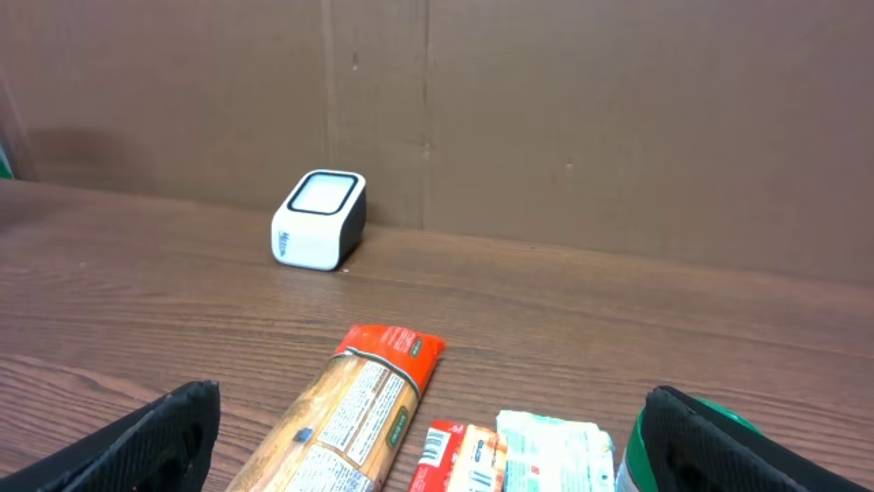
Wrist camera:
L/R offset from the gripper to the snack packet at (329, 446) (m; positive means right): -0.062
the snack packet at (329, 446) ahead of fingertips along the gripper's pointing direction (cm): 11.6
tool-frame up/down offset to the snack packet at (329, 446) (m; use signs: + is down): 0.146
